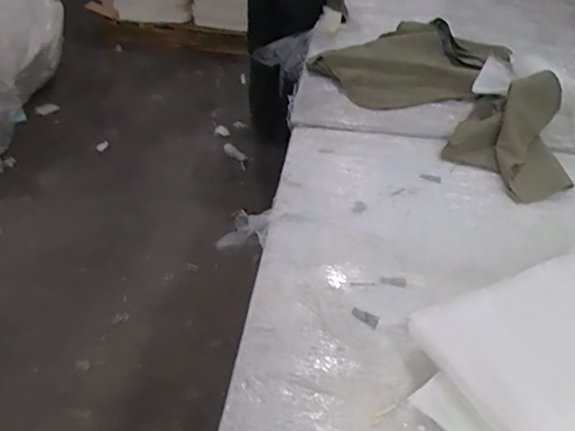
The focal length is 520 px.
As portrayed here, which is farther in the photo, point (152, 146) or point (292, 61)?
point (152, 146)

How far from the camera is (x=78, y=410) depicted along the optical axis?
1502mm

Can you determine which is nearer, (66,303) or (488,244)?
(488,244)

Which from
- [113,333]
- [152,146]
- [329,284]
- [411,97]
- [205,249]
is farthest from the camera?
[152,146]

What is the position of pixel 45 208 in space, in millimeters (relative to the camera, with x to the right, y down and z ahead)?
(-978, -29, 2125)

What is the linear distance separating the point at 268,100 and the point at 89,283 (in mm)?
958

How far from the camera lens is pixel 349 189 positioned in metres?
1.176

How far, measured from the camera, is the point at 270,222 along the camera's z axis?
1.112 meters

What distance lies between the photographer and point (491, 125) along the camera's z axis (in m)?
1.290

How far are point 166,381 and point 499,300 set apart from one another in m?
1.025

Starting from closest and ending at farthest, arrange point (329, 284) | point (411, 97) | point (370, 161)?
point (329, 284) < point (370, 161) < point (411, 97)

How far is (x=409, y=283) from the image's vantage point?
0.985 m

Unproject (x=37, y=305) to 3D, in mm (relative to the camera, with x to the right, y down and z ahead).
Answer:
(-852, 308, 1797)

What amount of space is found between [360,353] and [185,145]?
65.75 inches

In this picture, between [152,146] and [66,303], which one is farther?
[152,146]

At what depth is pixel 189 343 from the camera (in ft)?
5.287

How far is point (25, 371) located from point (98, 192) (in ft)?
2.587

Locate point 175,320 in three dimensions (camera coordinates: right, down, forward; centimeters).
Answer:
(-36.1, 33.8, 169.2)

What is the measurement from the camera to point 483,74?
1.433m

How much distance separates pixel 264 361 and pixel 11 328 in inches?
49.71

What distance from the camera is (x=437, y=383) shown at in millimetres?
788

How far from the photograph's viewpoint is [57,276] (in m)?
1.876

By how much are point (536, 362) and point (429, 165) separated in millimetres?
564
